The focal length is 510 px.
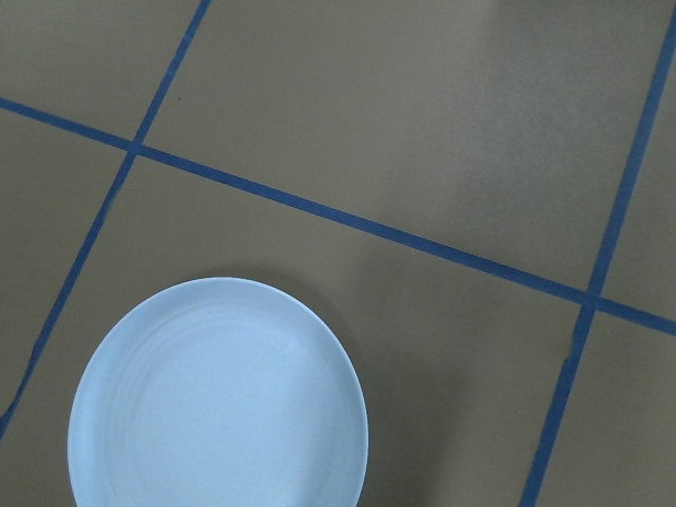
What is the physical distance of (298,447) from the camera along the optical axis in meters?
0.382

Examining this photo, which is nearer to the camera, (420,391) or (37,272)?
(420,391)

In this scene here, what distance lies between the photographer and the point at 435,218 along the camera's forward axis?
407 millimetres

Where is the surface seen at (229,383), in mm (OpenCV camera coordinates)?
(-85, 102, 400)

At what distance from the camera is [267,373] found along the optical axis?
398 mm

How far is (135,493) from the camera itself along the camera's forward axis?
39.0cm

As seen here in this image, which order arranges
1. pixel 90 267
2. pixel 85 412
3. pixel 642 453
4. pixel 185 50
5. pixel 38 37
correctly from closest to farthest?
pixel 642 453
pixel 85 412
pixel 90 267
pixel 185 50
pixel 38 37

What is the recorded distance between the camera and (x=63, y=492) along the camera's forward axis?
1.332 ft

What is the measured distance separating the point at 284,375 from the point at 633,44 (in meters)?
0.387

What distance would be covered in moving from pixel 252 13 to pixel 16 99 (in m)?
0.246

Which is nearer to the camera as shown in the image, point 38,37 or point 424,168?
point 424,168

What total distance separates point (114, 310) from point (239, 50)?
25.7 cm

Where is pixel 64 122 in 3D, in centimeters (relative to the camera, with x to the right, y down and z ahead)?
(-25.8, -12.4, 48.4)

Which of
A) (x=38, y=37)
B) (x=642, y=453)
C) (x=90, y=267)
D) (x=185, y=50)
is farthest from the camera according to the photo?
(x=38, y=37)

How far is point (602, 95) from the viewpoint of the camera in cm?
40.9

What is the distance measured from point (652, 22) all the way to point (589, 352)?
27.6 centimetres

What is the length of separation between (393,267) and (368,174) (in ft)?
0.267

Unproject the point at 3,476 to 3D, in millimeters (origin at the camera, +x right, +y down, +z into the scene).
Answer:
(-272, 182, 415)

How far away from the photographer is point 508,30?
1.425 feet

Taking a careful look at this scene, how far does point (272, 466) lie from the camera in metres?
0.382

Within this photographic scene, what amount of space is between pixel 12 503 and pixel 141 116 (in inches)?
13.46

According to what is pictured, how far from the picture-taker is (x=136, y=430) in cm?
40.0
